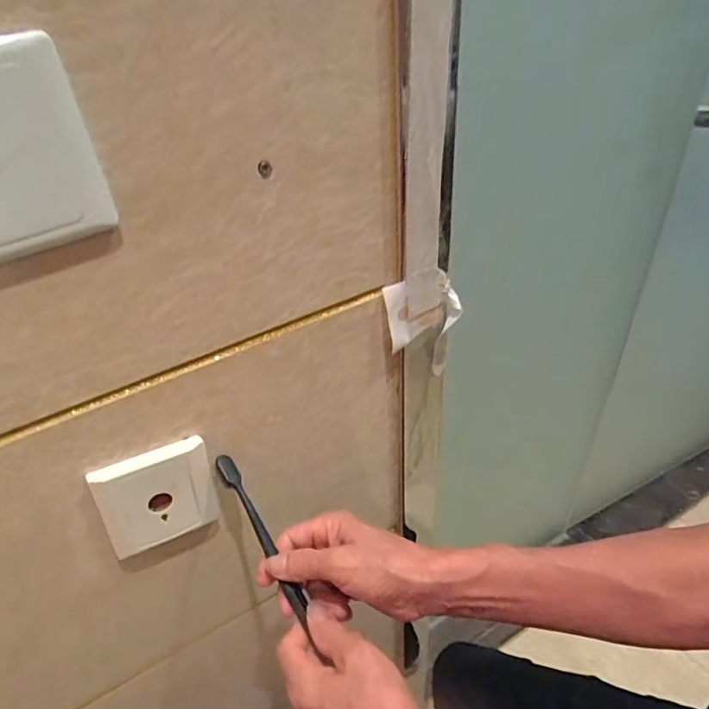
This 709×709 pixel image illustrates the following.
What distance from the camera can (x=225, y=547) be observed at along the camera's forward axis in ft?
1.452

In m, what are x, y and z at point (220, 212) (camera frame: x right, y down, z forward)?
(-0.080, -0.080, 0.330)

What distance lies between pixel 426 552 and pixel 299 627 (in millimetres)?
103

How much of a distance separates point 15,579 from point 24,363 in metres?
0.166

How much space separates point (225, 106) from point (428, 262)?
18.2 cm

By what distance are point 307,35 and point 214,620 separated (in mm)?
455

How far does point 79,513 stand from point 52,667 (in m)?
0.160

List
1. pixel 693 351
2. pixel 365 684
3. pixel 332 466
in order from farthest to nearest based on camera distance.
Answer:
pixel 693 351 → pixel 332 466 → pixel 365 684

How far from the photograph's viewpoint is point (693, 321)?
1.177 m

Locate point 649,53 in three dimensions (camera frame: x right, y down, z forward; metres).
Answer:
(0.337, -0.335, 0.716)

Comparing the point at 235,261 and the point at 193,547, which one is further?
the point at 193,547

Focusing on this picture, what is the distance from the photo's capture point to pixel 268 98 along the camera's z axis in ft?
1.063

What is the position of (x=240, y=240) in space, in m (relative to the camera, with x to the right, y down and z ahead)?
(-0.072, -0.067, 0.345)

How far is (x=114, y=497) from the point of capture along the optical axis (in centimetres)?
34.8

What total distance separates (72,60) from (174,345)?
15.0 cm

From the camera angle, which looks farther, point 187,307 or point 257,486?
point 257,486

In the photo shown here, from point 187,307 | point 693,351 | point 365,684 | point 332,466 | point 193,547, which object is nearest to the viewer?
point 365,684

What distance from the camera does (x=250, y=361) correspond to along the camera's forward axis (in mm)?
381

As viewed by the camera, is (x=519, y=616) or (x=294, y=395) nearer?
(x=519, y=616)

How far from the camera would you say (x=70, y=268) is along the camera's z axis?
0.952ft

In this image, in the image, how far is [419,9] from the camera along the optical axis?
1.140 feet

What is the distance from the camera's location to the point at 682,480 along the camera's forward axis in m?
1.182

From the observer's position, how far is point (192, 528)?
39.6 cm
